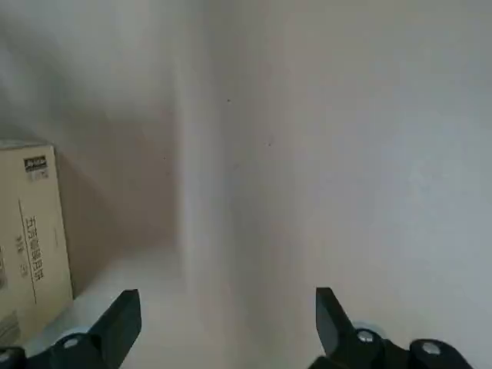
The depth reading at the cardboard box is 540 mm.
